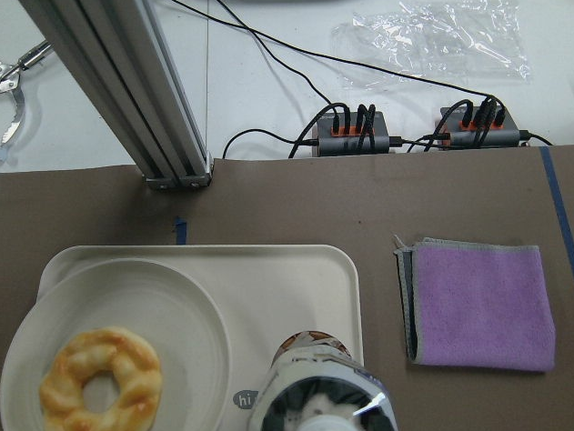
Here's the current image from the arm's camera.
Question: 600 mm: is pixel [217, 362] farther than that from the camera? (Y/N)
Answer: N.

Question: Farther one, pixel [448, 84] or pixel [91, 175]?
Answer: Pixel [448, 84].

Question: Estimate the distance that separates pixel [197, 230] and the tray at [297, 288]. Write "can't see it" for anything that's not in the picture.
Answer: 119 mm.

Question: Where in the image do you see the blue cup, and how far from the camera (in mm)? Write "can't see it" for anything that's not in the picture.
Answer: can't see it

